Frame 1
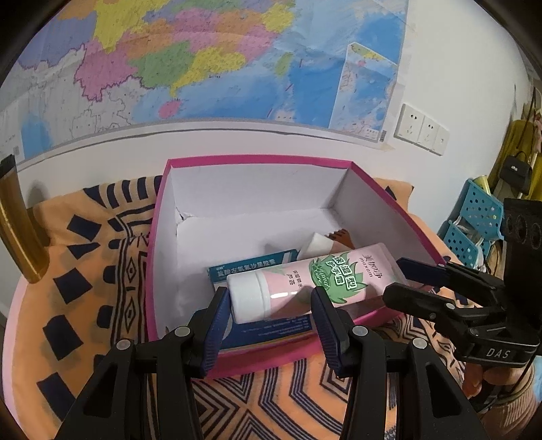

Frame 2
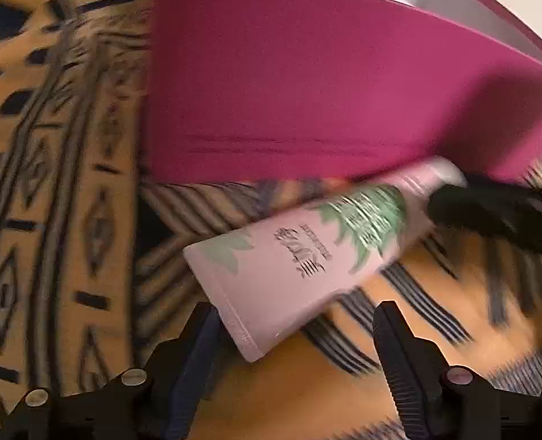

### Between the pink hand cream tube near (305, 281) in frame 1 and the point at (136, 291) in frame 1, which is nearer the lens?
The closer one is the pink hand cream tube near (305, 281) in frame 1.

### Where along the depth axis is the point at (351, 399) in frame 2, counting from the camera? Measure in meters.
Looks like 0.121 m.

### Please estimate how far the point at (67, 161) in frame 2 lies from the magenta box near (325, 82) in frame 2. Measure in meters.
Somewhere around 0.135 m.

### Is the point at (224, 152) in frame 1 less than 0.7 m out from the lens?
yes

